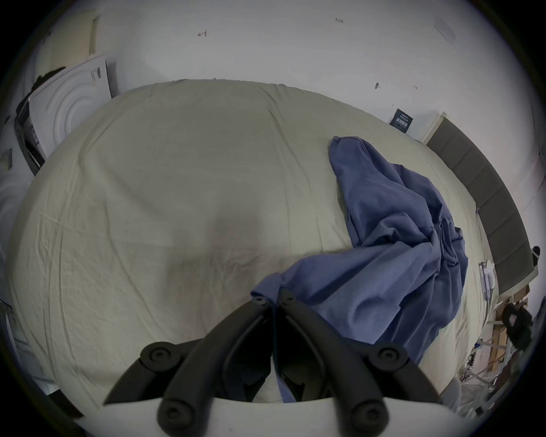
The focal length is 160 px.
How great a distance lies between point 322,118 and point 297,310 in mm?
439

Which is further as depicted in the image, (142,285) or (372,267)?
(372,267)

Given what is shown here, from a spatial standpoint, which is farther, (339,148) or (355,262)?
(339,148)

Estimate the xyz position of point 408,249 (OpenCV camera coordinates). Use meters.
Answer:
(0.149, 0.034, 0.136)

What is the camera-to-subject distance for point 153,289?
0.341 feet

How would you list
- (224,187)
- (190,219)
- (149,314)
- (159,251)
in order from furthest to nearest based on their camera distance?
(224,187) > (190,219) > (159,251) > (149,314)

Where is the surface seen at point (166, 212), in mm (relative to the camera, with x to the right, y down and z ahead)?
(-109, -7, 143)

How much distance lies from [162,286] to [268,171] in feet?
0.569

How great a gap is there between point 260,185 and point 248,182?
0.016 metres

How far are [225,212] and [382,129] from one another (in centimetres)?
70.2

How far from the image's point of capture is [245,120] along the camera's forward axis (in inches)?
10.74

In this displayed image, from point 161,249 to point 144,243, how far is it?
2.1cm

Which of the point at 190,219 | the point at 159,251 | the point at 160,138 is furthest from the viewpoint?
the point at 160,138

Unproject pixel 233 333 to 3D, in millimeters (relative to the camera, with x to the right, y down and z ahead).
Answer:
(-17, 50, 58)

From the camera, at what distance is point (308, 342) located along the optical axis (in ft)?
0.181

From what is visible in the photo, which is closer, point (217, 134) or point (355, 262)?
point (355, 262)

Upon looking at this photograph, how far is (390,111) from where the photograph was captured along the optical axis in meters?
0.707

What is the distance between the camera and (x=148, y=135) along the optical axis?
8.23 inches

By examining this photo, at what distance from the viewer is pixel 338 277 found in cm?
13.5

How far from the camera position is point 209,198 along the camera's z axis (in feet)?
0.531

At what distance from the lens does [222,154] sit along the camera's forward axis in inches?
8.02

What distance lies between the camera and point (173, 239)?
131 mm

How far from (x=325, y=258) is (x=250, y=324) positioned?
0.311 feet
